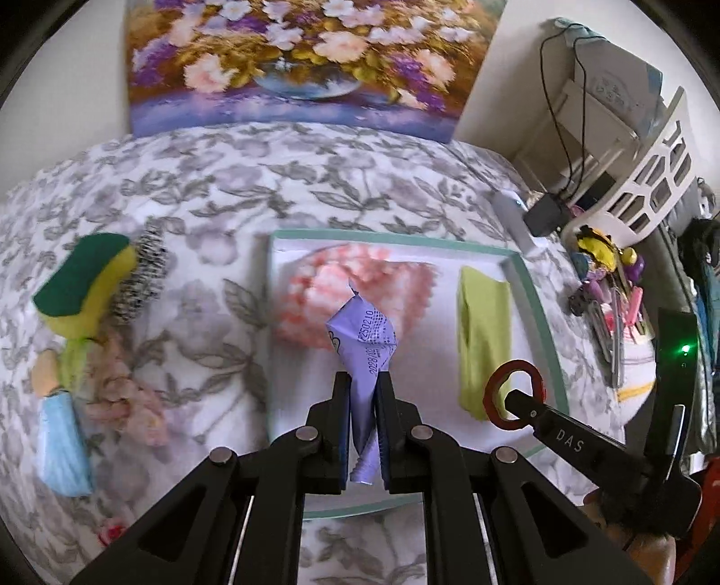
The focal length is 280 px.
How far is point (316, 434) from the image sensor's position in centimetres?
7.6

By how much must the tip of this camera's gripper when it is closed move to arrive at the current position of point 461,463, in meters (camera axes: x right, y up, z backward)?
(0.027, -0.006, 0.070)

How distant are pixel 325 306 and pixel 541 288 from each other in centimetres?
31.7

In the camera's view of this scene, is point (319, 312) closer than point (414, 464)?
No

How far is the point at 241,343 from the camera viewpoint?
210 mm

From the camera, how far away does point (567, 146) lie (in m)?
0.510

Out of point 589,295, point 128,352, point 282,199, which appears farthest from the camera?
point 589,295

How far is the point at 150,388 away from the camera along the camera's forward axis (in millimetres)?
171

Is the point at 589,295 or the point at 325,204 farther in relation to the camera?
the point at 589,295

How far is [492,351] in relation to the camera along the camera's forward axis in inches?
9.98

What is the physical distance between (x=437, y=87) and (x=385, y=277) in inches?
15.26

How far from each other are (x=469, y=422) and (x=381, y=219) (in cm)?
23.5

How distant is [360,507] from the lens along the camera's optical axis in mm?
162

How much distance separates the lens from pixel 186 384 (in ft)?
0.603

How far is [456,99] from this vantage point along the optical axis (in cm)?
36.3

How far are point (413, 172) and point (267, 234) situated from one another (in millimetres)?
234

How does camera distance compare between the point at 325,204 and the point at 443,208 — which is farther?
the point at 443,208

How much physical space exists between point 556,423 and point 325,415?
12.2cm

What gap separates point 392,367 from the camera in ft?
0.755

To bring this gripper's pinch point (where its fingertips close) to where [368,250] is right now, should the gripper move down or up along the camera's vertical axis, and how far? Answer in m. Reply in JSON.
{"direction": "up", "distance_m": 0.089}

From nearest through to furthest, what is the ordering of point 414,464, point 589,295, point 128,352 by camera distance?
point 414,464
point 128,352
point 589,295

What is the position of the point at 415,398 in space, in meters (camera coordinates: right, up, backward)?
(0.048, -0.076, -0.223)

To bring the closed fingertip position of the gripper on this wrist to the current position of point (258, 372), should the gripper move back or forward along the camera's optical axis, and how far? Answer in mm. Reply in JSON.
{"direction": "forward", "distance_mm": 74}

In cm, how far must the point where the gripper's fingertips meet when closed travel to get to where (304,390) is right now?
9.0

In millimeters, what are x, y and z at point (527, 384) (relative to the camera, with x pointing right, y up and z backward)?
(187, -83, -257)

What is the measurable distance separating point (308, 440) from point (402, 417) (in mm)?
32

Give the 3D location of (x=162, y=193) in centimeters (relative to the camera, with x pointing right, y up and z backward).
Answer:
(-24.0, 14.1, -25.2)
